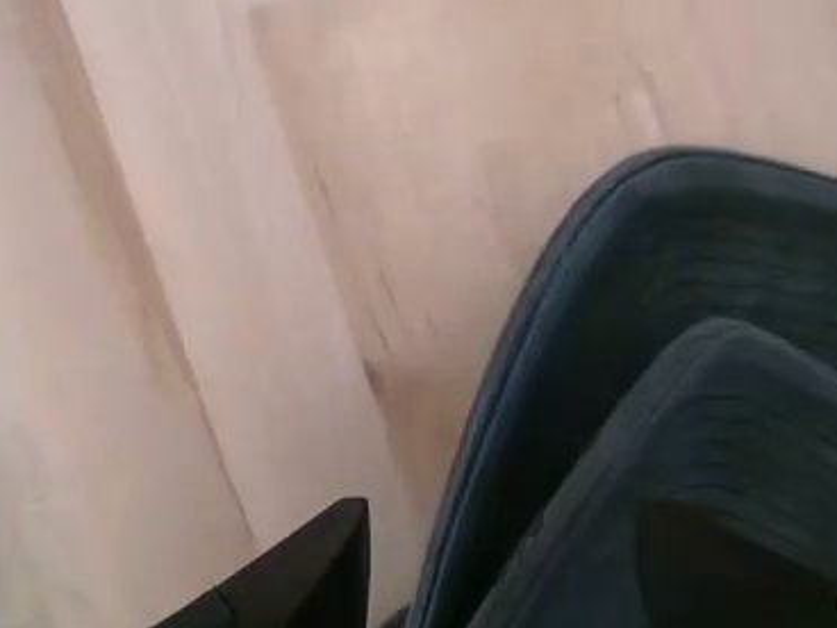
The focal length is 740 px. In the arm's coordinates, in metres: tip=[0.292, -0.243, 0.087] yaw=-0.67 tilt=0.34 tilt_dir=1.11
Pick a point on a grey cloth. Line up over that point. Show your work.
Grey cloth: at (806, 478)
Spot straight below the gripper: (503, 466)
Gap right in the image ≈ 0.078 m
Gap up in the image ≈ -0.001 m
Image right, in the arm's axes = (cos(yaw), sin(yaw)) = (cos(-0.67), sin(-0.67)) = (0.784, -0.621)
Image up, in the arm's axes = (-sin(yaw), cos(yaw)) = (0.621, 0.784)
Move = gap right × image right + gap up × image up = 0.078 × (0.784, -0.621) + (-0.001) × (0.621, 0.784) = (0.061, -0.049) m
Target = tip + move = (0.292, -0.243) + (0.061, -0.049) = (0.353, -0.292) m
Distance to move = √(0.061² + (-0.049)²) = 0.078 m
Lined up to begin with (within 0.02 m)? 0.078 ≥ 0.02, so no
